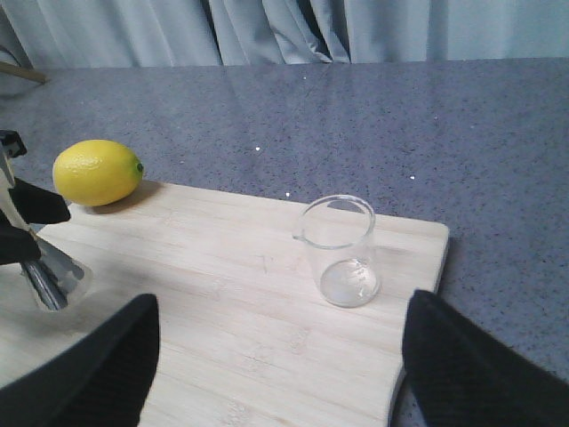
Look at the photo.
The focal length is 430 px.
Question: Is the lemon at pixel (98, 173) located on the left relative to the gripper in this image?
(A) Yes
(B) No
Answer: (A) Yes

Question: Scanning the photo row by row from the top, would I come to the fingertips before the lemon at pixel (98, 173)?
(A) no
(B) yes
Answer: (A) no

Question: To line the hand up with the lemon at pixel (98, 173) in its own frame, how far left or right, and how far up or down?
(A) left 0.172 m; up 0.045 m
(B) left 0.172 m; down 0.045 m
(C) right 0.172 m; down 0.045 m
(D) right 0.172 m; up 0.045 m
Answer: (B) left 0.172 m; down 0.045 m

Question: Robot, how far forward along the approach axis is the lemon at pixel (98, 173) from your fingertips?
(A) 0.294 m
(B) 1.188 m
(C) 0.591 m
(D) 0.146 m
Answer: (A) 0.294 m

